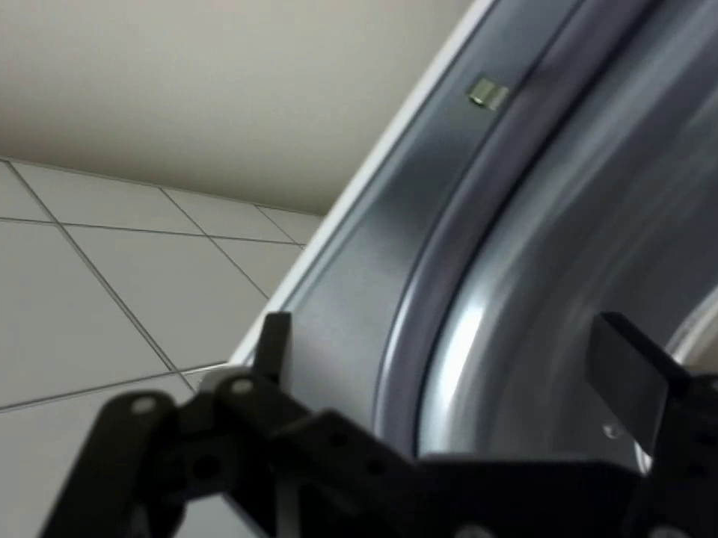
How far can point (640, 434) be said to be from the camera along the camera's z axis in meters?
0.137

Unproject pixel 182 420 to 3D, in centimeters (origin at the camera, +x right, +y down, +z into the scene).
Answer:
(-3.6, 3.1, 11.1)

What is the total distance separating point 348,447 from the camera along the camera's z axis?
90 millimetres

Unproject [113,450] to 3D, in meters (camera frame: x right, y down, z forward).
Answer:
(-0.043, 0.032, 0.093)

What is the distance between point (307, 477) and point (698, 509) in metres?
0.056

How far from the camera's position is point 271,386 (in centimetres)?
11.6

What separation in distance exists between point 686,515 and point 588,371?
9.3cm

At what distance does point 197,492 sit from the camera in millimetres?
114

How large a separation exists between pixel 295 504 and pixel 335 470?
19 mm

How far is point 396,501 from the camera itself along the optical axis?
0.076 m

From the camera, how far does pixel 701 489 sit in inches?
3.22

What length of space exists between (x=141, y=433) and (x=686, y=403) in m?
0.106

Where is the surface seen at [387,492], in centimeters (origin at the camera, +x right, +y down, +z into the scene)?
(0.4, 3.2, 7.9)

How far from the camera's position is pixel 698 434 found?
9.6 centimetres

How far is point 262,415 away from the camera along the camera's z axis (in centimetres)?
10.5

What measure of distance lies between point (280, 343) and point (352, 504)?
2.44 inches

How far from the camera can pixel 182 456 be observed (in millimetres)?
110
